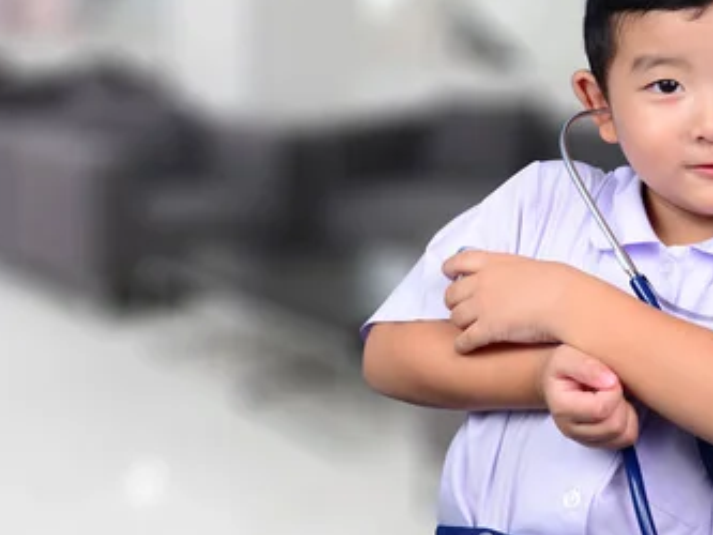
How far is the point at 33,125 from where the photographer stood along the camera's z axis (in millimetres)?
5431

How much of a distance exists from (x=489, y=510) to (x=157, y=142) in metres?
4.33

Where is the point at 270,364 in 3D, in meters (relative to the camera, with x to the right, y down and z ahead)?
(-0.26, 0.29, 3.87)

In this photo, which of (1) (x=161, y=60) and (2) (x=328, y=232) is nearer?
(2) (x=328, y=232)

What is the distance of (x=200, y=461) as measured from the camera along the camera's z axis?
316cm

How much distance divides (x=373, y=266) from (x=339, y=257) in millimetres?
1485

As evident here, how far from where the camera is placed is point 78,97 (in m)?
6.44

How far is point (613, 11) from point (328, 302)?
258 centimetres

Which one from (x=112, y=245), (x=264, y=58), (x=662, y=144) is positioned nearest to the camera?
(x=662, y=144)

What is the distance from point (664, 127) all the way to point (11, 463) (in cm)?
282

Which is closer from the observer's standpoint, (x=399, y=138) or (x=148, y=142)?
(x=399, y=138)

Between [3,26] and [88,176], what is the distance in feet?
25.0

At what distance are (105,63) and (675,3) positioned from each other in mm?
6957

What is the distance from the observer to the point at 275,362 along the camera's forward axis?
3.88m

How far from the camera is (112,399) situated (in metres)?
3.62

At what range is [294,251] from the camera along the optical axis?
389cm

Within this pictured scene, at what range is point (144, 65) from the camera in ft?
24.4

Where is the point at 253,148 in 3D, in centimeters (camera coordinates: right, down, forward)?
(-37, -43, 468)

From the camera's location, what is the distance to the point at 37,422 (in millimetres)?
3427

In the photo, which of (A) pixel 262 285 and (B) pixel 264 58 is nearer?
(A) pixel 262 285

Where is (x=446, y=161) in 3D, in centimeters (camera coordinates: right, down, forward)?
(13, -16, 191)

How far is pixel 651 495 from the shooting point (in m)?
0.57

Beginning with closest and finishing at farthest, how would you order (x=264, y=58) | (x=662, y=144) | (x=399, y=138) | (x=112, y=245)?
(x=662, y=144) < (x=399, y=138) < (x=112, y=245) < (x=264, y=58)
